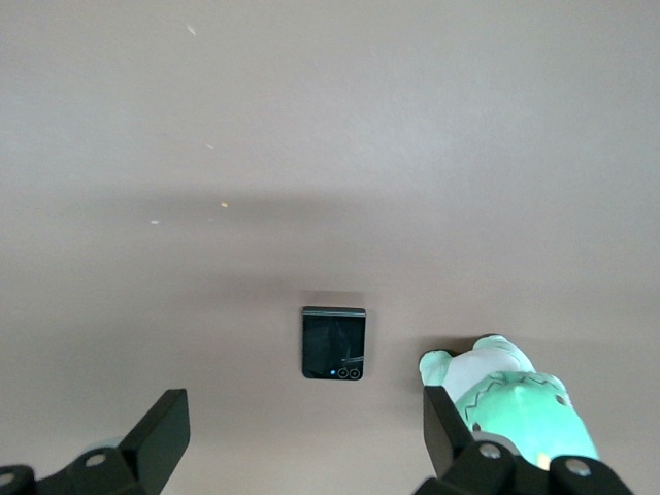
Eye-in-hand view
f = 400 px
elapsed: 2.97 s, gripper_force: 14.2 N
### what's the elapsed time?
2.97 s

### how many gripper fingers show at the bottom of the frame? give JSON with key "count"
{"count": 2}

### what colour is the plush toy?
It's mint green and white.

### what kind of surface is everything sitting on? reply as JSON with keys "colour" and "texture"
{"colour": "light grey-beige", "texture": "smooth"}

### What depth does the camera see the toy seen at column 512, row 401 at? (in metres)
0.295 m

